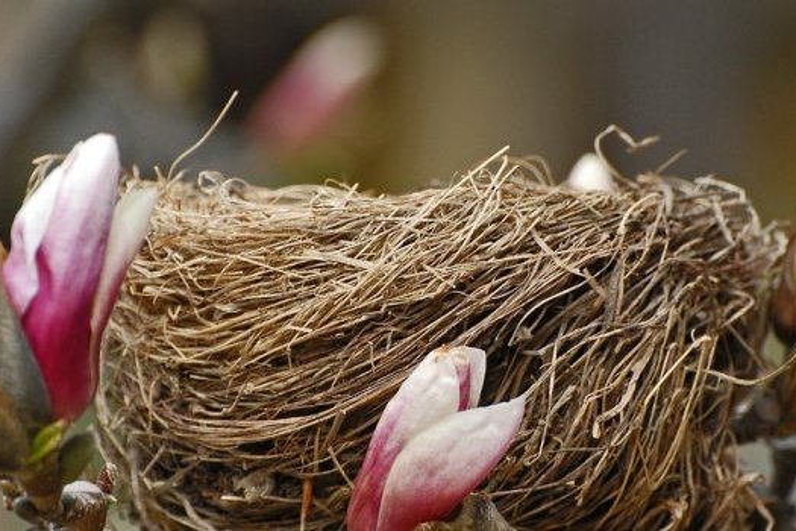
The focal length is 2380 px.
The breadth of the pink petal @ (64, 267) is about 0.6 inches.
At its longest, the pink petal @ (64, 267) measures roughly 1.8 inches.
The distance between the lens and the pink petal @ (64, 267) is 15.9 inches.
